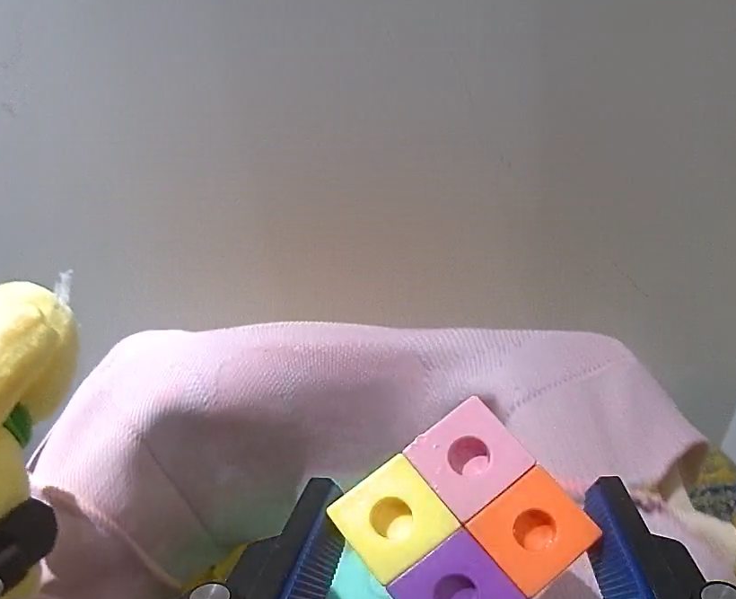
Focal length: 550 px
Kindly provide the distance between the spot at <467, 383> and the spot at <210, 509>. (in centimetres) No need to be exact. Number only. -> 16
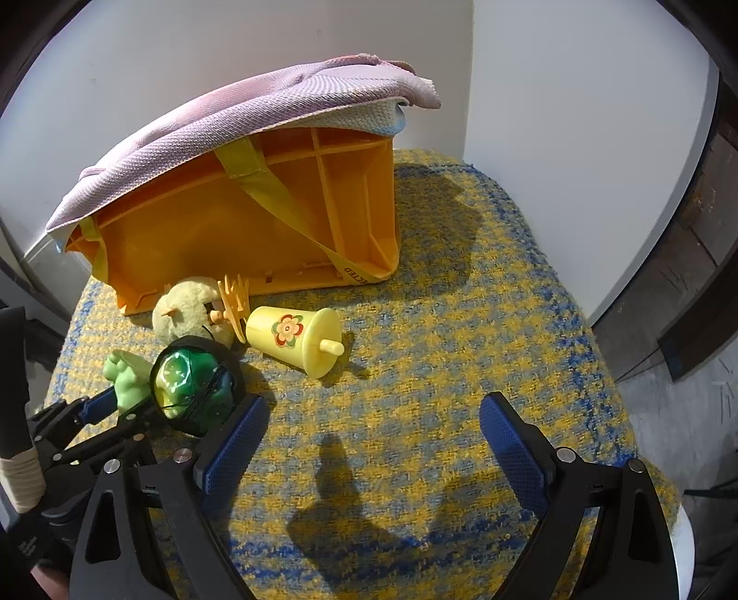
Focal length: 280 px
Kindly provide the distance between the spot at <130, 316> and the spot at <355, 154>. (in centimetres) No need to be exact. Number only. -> 27
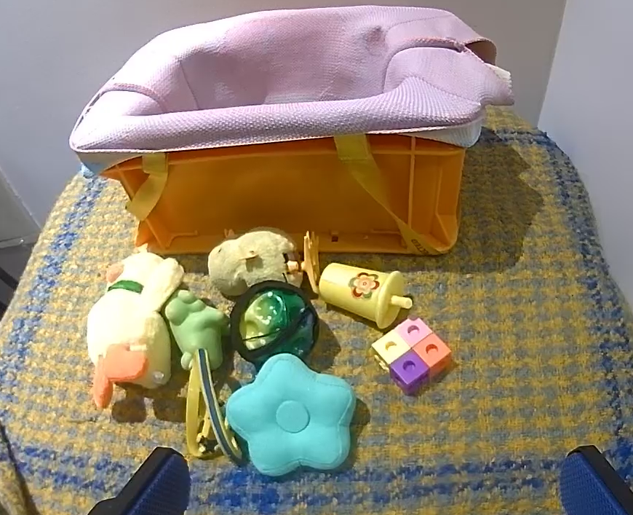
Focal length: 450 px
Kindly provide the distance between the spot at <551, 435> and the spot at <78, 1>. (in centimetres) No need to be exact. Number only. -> 68
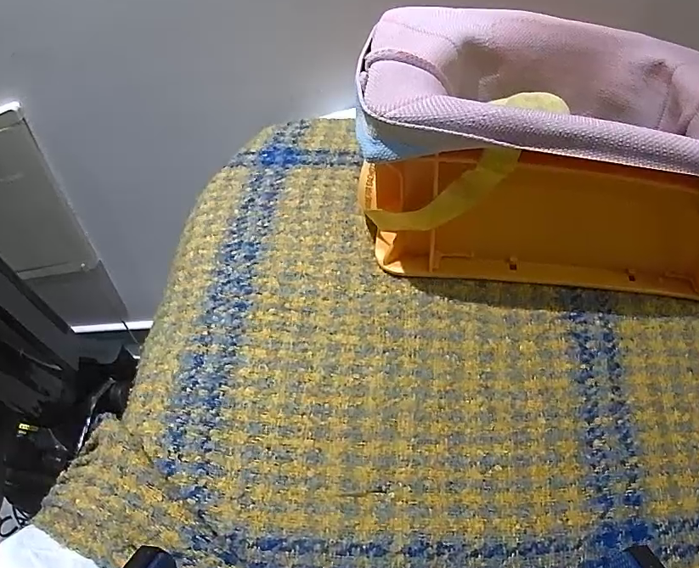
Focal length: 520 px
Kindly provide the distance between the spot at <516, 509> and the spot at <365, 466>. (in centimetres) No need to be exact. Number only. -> 9
